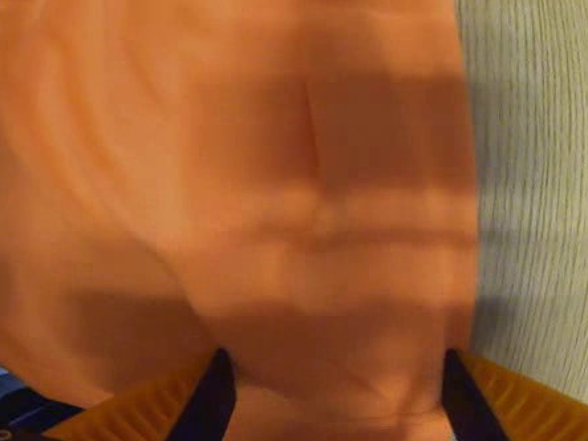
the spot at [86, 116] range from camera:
14.7 cm
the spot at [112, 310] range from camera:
15.3 cm
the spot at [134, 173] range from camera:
14.5 cm
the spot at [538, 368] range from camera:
14.1 cm
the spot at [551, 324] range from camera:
13.9 cm
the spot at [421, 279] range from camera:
13.6 cm
